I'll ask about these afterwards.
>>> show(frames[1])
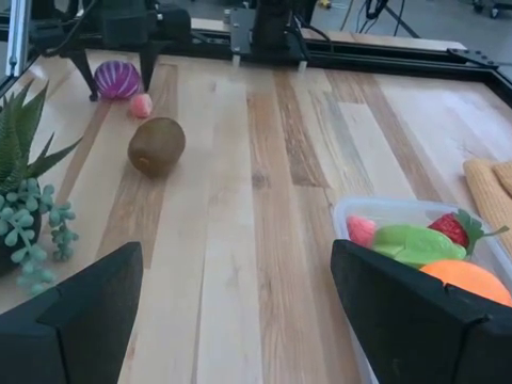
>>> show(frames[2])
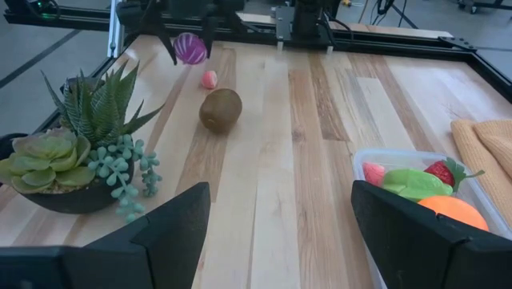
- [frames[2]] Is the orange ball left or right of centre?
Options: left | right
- right
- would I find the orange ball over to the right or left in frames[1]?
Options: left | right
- right
